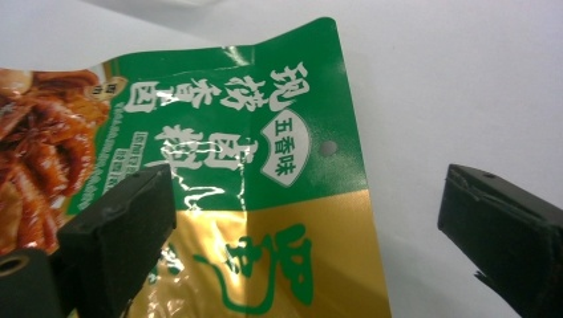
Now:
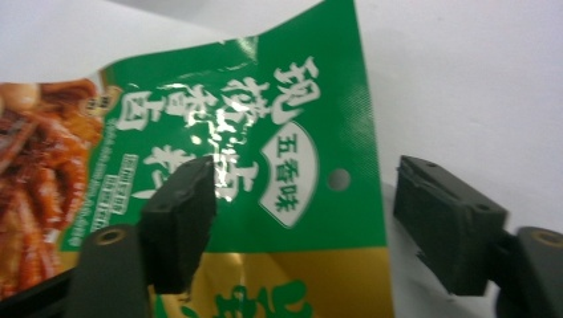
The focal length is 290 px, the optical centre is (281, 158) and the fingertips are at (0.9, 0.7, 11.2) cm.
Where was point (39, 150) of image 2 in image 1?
[39, 128]
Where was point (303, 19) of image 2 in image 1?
[294, 34]
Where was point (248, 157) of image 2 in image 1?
[249, 136]
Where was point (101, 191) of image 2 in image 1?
[112, 162]
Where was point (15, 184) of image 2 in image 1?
[12, 158]
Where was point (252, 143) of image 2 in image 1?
[253, 126]
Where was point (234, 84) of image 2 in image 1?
[235, 80]
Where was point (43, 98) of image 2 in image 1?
[36, 85]
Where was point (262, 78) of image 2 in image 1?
[259, 77]
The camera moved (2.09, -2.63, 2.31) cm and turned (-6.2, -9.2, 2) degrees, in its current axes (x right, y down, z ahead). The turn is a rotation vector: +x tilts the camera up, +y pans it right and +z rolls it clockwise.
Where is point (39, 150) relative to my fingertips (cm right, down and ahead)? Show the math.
Match in image 1: (39, 128)
Lens distortion: small
Corrected for the turn = (39, 128) rotated by (6.2, 9.2, -2) degrees = (105, 108)
Parallax in x = 105 − 39 = 66 px
Pixels from centre = 105 − 281 = -176 px
Depth = (focal length × move right − pixels from centre × move ahead) ÷ parallax = (290 × 2.09 − (-176) × 2.31) ÷ 66 = (606.1 − (-406.56)) ÷ 66 = 1012.66 ÷ 66 = 15.3 cm
Right of the camera = (x − centre x) × depth ÷ focal length = (39 − 281) × 15.3 ÷ 290 = -12.8 cm
Down from the camera = (y − centre y) × depth ÷ focal length = (150 − 158) × 15.3 ÷ 290 = -0.4 cm
From the fingertips = (right, down, depth) − fingertips = (-12.8, -0.4, 15.3) − (0.9, 0.7, 11.2) = (-13.7, -1.1, 4.1) cm
Is that point where the fingertips would close? no
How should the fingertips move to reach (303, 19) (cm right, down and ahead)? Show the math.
Match in image 1: (294, 34)
Lens distortion: small
Corrected for the turn = (294, 34) rotated by (6.2, 9.2, -2) degrees = (338, -9)
Parallax in x = 338 − 303 = 35 px
Pixels from centre = 338 − 281 = 57 px
Depth = (focal length × move right − pixels from centre × move ahead) ÷ parallax = (290 × 2.09 − 57 × 2.31) ÷ 35 = (606.1 − 131.67) ÷ 35 = 474.43 ÷ 35 = 13.6 cm
Right of the camera ≈ 1.1 cm
Down from the camera ≈ -6.6 cm
From the fingertips = (right, down, depth) − fingertips = (1.1, -6.6, 13.6) − (0.9, 0.7, 11.2) = (0.2, -7.3, 2.4) cm
Is that point where the fingertips would close? no
